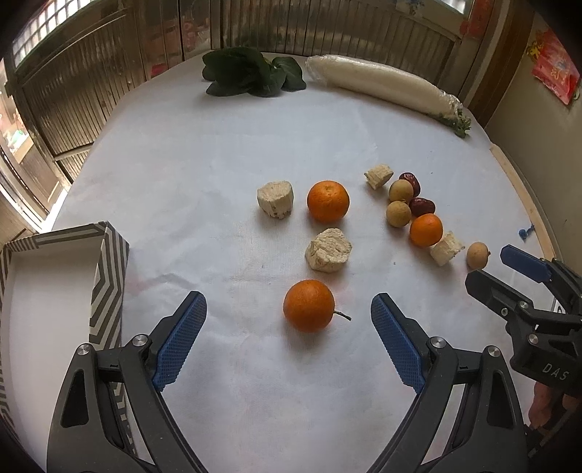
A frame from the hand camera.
If the zigzag-striped cardboard box at column 102, row 311 were picked up and set down at the long white radish at column 386, row 82, which way would it have moved across the image: left or right? Return JSON.
Answer: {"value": "right"}
Would getting the zigzag-striped cardboard box at column 102, row 311 to the orange at column 328, row 199 involve moving it closer to the camera or farther from the camera? Return JSON.
Answer: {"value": "farther"}
Measured from the camera's view, what's the offset of the orange at column 328, row 199 from the long white radish at column 386, row 82 in left/right, up/down and forward/back? (Unit: millimetres) Count right and down and forward as positive. Return JSON.
Answer: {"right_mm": -137, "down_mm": 234, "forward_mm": -123}
From the zigzag-striped cardboard box at column 102, row 311, is the long white radish at column 386, row 82 down or up in the frame? Return JSON.
Answer: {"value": "up"}
Does the width of the orange at column 328, row 199 fall short of 73 mm? Return JSON.
Answer: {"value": true}
